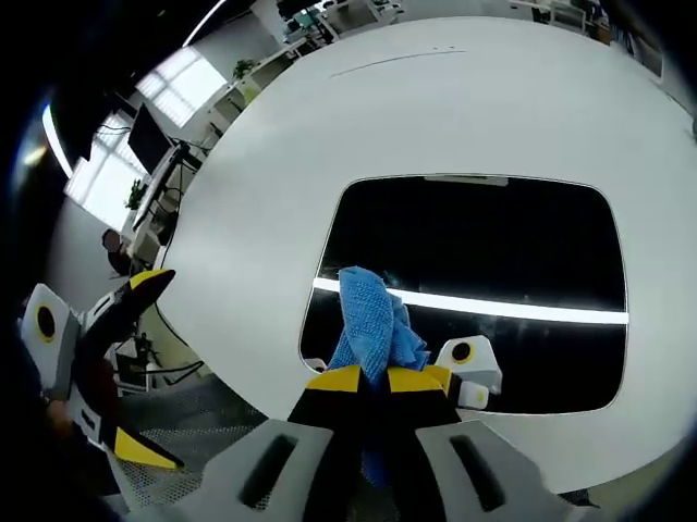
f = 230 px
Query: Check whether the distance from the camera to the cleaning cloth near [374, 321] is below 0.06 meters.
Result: No
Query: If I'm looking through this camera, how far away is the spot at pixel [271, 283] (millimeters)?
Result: 205
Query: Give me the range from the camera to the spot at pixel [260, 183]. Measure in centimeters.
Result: 29.2
